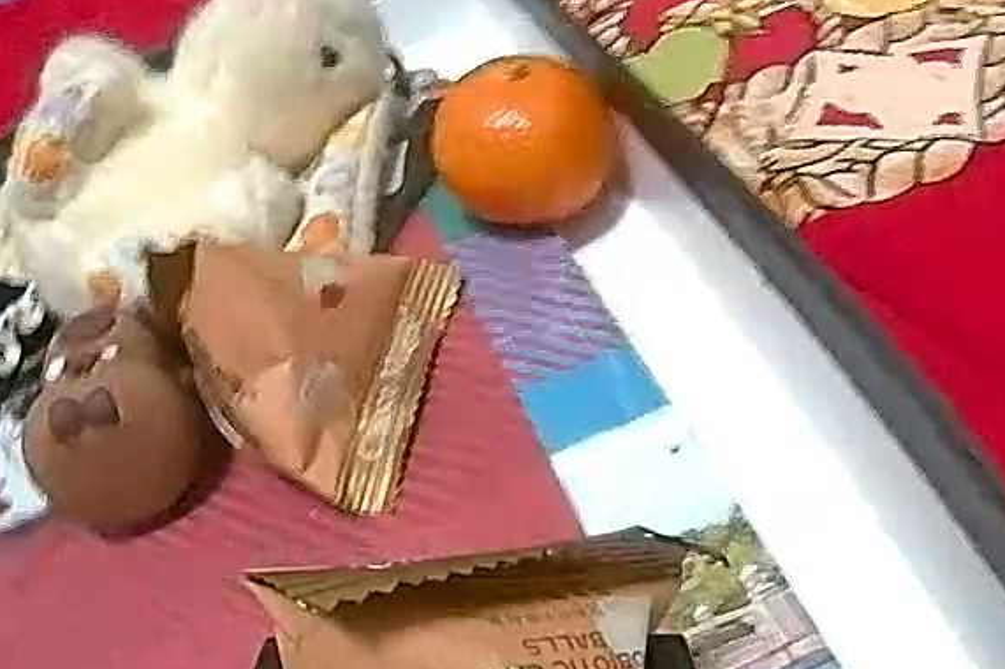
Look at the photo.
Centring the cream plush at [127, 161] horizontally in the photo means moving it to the right.
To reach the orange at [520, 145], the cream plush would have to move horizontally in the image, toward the right.
